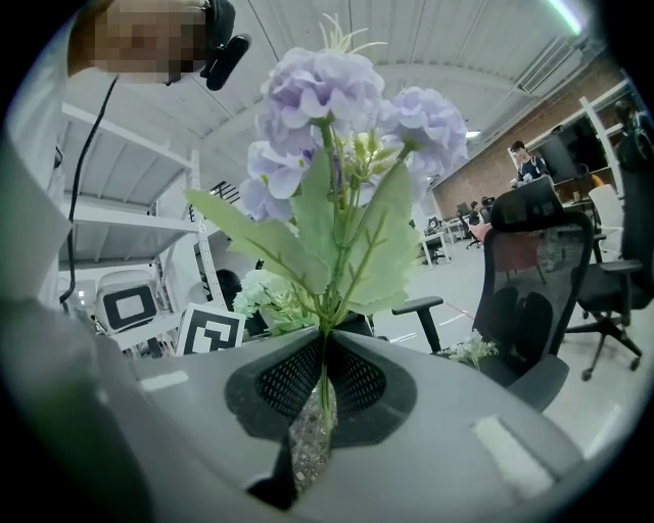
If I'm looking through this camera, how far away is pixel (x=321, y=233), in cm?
9.4 cm
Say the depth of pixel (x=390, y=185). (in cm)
8.9 cm
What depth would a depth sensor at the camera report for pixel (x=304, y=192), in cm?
9.0 cm
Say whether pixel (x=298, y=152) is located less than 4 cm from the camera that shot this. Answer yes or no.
No
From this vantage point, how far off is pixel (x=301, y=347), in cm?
7.7 cm
